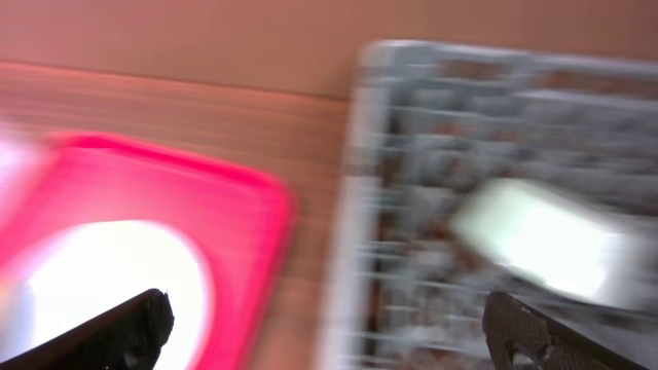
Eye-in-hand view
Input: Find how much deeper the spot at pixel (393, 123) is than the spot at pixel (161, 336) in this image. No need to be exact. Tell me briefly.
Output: By about 300 millimeters.
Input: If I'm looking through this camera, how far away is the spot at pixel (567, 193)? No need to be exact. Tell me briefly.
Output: About 338 millimeters.
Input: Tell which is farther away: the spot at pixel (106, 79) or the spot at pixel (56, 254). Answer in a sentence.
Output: The spot at pixel (106, 79) is farther.
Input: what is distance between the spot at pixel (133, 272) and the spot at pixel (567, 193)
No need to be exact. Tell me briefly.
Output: Straight line: 442 millimeters.
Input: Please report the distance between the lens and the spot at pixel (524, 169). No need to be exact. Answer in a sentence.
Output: The spot at pixel (524, 169) sits about 351 millimeters away.
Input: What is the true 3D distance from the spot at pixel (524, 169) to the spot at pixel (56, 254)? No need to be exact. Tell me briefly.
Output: 491 millimeters
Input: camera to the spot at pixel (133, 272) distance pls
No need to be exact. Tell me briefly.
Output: About 324 millimeters.
